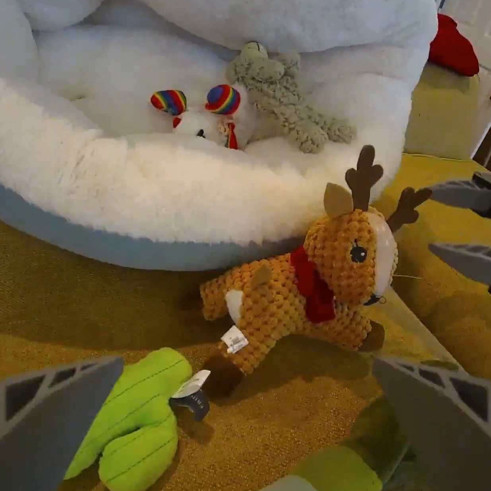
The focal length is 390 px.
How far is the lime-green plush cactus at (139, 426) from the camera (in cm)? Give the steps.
Physical size ≈ 8.8 cm
Edges: (107, 488), (179, 353)
Apparent size = √((179 - 107)² + (488 - 353)²) = 153 px
Distance from the camera = focal length × physical size / apparent size = 390 × 8.8 / 153 = 22.4 cm
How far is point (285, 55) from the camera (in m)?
0.365
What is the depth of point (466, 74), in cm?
84.0
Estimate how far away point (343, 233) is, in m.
0.260
